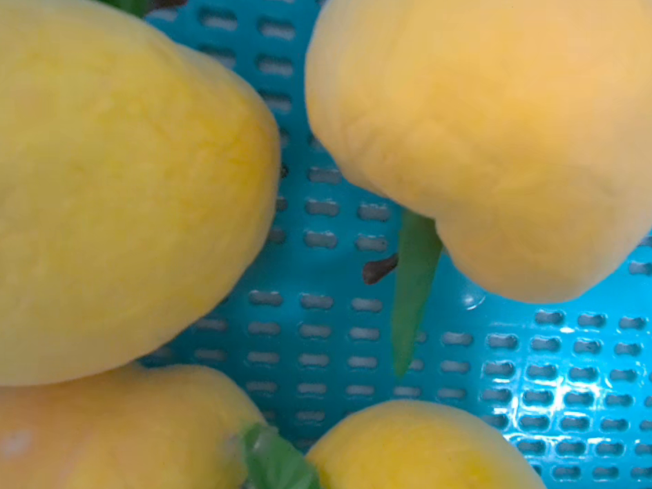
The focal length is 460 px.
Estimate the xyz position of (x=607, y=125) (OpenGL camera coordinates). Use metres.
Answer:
(0.044, 0.017, -0.065)

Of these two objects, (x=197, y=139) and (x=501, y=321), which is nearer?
(x=197, y=139)

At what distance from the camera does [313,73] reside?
0.273 ft

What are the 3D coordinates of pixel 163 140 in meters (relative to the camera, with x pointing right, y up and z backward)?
(-0.024, 0.015, -0.080)

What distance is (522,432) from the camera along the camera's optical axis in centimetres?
14.6

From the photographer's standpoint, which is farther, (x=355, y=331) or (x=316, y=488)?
(x=355, y=331)

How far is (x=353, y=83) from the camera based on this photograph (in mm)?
75

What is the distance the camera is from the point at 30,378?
3.66 inches

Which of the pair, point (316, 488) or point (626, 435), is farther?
point (626, 435)

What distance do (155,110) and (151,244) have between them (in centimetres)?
2.0

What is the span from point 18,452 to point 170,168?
0.055 meters

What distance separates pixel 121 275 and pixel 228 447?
0.047 meters

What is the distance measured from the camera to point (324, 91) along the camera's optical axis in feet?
0.263

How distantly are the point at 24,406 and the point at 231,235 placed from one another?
0.049m

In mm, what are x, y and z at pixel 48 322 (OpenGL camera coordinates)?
(-42, -12, -84)

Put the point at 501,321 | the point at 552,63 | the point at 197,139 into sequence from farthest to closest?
the point at 501,321 → the point at 197,139 → the point at 552,63

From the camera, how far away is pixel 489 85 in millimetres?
65

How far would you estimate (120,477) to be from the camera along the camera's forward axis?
9.5 cm

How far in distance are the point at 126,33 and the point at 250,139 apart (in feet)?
0.078

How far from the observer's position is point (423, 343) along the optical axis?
5.60 inches

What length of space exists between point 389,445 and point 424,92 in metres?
0.071

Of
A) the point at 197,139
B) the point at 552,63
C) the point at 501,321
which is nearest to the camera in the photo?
the point at 552,63

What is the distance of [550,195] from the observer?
0.070 m
